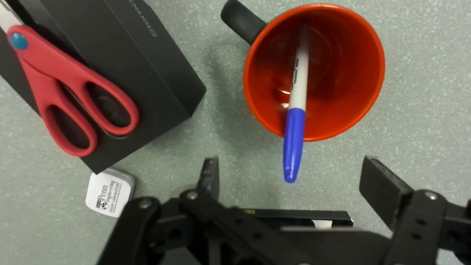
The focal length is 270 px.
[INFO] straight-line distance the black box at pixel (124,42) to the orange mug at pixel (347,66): 0.164m
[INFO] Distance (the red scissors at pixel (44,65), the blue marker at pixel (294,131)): 0.170m
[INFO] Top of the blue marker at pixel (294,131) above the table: 0.110m
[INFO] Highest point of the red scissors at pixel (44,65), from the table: 0.091m
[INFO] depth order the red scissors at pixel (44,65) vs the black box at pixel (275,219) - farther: the black box
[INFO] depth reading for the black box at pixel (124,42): 0.179m
